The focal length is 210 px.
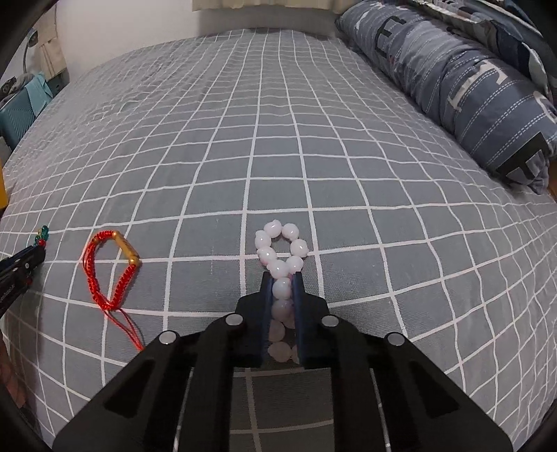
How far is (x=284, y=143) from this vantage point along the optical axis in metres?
0.220

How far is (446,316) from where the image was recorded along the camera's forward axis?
0.378 feet

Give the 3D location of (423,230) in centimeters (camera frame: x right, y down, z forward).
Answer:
(12.0, 0.3, 15.7)

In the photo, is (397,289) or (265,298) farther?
(397,289)

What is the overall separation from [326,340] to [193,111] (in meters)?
0.337

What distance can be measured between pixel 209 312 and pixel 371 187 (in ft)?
0.551

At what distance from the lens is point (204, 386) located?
0.041m

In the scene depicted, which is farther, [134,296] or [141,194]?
[141,194]

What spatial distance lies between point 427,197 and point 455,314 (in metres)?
0.118

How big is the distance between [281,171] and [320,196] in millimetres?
44

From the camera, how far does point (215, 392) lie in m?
0.040

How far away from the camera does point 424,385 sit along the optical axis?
0.130ft

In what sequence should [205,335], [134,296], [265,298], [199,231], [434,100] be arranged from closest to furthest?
[205,335] < [265,298] < [134,296] < [199,231] < [434,100]

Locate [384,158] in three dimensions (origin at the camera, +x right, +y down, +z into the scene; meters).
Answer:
(0.115, -0.079, 0.218)

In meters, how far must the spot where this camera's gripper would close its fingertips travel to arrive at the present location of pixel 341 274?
0.037

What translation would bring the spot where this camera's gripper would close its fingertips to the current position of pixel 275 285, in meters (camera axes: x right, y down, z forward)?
(-0.006, -0.002, -0.008)

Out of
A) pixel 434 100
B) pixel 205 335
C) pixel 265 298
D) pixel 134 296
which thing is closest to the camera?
pixel 205 335

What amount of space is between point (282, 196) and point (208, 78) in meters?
0.413

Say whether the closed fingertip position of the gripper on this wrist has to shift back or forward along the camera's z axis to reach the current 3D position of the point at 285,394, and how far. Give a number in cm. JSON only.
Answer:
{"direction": "back", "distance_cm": 3.9}

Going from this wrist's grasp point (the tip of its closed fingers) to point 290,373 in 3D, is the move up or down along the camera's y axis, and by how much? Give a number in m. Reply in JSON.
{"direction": "down", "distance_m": 0.044}

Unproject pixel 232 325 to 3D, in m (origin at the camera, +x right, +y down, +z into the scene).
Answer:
(-0.018, 0.035, 0.068)

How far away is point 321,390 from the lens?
0.093 meters

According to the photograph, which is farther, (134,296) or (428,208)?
(428,208)

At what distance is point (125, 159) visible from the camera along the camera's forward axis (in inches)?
7.79

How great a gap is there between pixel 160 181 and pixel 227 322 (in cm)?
16.3

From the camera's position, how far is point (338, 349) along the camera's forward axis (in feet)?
0.189

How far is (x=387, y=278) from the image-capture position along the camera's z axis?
0.133 m
